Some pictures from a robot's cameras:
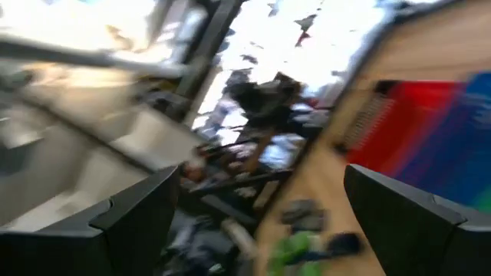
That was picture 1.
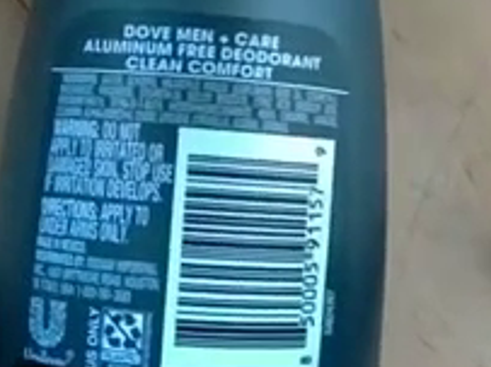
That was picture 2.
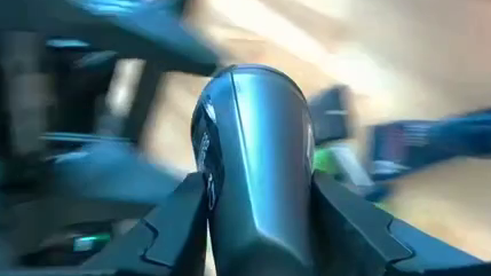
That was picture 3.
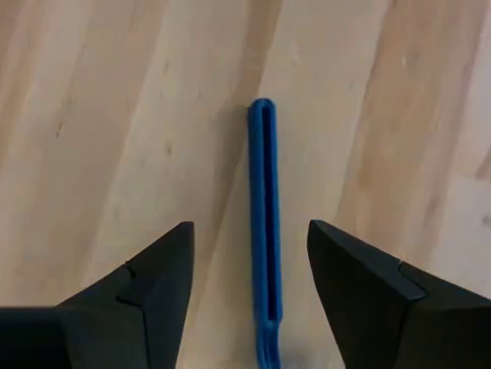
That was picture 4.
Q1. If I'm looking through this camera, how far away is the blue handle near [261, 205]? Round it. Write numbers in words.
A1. eleven centimetres

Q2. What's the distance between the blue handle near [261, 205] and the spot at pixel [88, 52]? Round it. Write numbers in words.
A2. nine centimetres

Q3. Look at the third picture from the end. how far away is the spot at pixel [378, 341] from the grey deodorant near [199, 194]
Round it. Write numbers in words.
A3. three centimetres

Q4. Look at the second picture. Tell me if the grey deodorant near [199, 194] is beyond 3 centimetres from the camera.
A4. yes

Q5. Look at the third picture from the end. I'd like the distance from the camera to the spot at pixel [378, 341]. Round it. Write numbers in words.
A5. eight centimetres

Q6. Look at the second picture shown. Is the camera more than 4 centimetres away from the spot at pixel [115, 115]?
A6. yes

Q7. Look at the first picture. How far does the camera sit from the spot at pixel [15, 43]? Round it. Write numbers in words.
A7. two hundred twelve centimetres

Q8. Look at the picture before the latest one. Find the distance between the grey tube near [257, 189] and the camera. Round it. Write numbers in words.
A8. nine centimetres

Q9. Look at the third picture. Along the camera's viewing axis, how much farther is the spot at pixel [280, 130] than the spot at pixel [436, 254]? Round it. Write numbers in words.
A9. three centimetres

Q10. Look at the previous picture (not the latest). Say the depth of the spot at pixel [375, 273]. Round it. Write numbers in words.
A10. seven centimetres

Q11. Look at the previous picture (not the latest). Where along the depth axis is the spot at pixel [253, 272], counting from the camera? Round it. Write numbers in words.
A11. eight centimetres

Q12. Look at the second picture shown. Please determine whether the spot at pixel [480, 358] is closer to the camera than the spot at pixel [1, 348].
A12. no

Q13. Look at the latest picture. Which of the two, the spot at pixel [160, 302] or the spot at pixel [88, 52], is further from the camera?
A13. the spot at pixel [88, 52]

